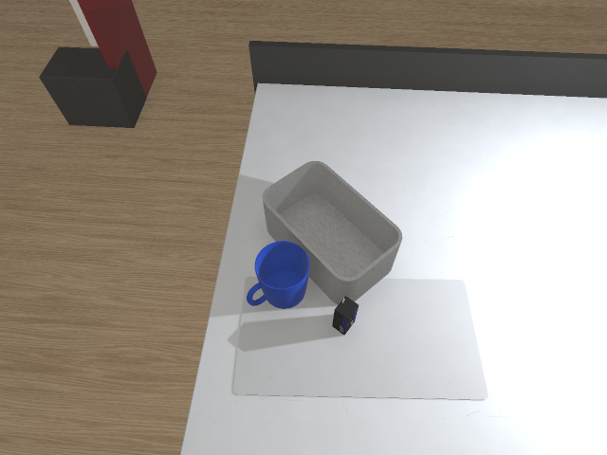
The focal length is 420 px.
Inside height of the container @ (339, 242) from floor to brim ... 93 mm
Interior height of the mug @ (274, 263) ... 92 mm
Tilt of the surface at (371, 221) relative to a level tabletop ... 90°
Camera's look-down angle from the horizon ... 57°
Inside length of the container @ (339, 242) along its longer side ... 225 mm
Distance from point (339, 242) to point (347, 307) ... 176 mm
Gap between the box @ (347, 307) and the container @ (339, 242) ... 15 mm
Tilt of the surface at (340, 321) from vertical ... 0°
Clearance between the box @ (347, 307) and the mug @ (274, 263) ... 64 mm
